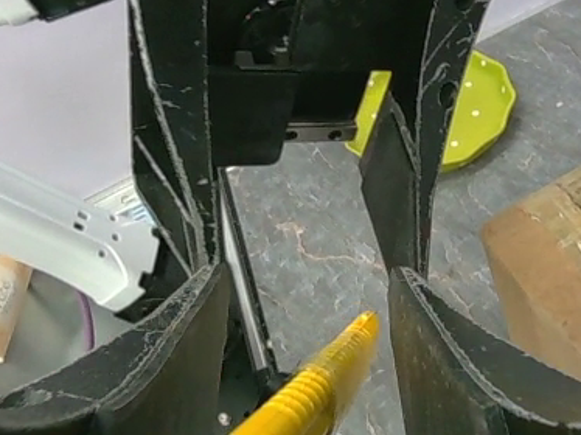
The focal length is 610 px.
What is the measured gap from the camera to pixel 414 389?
0.116m

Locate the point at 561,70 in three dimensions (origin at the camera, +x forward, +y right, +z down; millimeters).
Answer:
(658, 303, -164)

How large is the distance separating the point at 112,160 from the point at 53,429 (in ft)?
2.620

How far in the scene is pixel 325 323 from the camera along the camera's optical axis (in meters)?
0.583

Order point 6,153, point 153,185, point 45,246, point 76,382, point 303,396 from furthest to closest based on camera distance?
point 6,153 > point 45,246 > point 153,185 > point 303,396 > point 76,382

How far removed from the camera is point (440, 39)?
199 mm

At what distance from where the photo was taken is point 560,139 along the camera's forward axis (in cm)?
60.4

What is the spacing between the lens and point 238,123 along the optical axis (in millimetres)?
232

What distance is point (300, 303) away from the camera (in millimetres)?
610

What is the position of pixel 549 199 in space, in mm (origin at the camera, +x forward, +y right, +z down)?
(313, 136, -9)

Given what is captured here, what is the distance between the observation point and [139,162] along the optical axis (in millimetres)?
232

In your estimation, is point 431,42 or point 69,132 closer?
point 431,42

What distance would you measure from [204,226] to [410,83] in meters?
0.087

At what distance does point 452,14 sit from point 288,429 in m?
0.147

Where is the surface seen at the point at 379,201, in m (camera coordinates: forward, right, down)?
(0.240, 0.036, -0.007)

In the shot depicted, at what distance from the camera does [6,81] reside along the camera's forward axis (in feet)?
2.316

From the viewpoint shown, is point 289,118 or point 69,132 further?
point 69,132

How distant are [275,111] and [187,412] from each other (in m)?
0.149

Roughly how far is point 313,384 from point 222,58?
0.128 meters

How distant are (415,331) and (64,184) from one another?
0.790 meters

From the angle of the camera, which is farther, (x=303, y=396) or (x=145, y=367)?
(x=303, y=396)

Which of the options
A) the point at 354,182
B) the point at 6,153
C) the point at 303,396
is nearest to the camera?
the point at 303,396

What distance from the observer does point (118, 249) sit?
18.96 inches
